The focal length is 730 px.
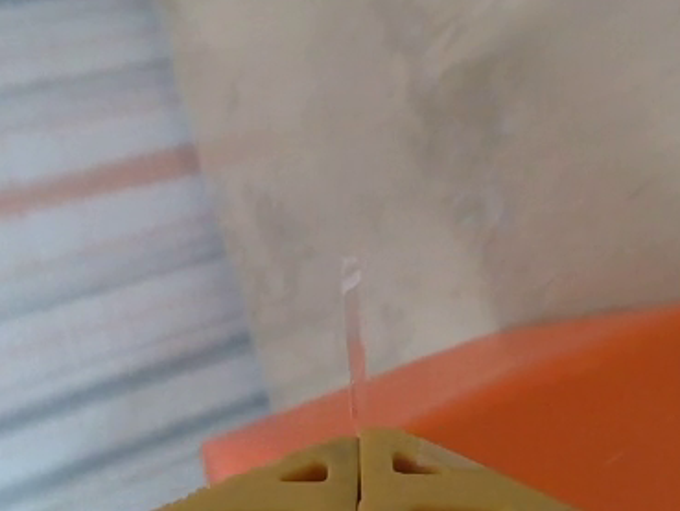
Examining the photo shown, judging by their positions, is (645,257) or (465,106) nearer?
(645,257)

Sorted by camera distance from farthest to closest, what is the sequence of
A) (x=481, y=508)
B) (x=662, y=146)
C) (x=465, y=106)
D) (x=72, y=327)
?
1. (x=72, y=327)
2. (x=465, y=106)
3. (x=662, y=146)
4. (x=481, y=508)

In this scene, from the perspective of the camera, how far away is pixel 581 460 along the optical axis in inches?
7.63

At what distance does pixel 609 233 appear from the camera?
26.6 centimetres

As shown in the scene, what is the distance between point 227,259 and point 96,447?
0.247 meters

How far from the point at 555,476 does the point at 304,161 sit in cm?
36.4

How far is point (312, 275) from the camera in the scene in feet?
1.904

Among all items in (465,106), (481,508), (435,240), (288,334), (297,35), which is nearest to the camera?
(481,508)

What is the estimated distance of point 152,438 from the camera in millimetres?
825

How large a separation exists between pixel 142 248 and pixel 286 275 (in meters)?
0.259

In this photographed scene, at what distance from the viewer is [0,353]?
774mm

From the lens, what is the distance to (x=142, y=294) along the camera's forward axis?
828 mm

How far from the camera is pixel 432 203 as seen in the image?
0.377 m

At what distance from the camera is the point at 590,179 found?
26.7cm

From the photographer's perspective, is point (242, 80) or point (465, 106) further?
point (242, 80)

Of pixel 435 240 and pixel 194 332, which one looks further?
pixel 194 332

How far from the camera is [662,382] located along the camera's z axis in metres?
0.204

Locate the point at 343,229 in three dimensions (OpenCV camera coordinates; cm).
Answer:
(0.3, -1.8, 49.4)

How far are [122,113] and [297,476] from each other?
0.808m

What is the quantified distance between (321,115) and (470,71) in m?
0.177

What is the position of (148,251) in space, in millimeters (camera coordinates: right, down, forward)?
(-217, -5, 832)

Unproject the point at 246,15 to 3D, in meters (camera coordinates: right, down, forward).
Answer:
(-0.072, -0.185, 0.550)

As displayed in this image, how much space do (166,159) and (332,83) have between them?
0.442 metres
